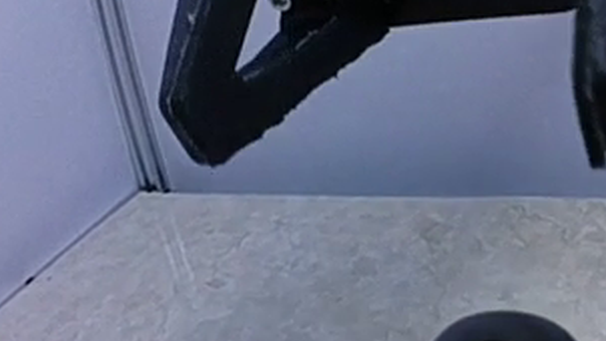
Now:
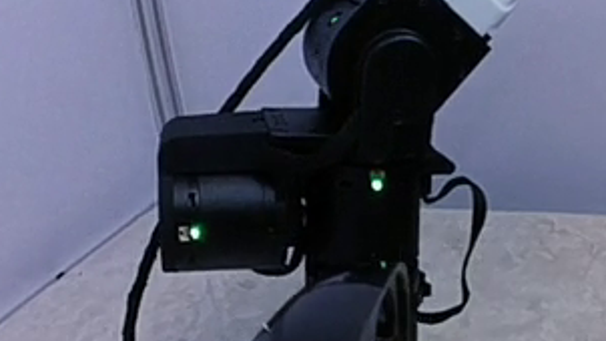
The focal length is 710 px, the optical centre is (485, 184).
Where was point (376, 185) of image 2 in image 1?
moved
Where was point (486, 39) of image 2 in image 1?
moved
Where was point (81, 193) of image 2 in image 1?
[47, 195]
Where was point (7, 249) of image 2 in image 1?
out of view
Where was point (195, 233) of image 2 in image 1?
moved
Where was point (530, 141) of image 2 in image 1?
[499, 124]
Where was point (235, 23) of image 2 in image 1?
hidden
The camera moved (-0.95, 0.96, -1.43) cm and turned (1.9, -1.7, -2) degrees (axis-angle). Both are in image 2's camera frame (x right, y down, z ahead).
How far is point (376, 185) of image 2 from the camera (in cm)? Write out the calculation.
Same point in image 1: it moved, so can't triangulate
Estimated depth: about 31.3 cm
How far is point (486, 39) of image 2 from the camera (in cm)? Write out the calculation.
Same point in image 1: it moved, so can't triangulate
Estimated depth: about 31.8 cm
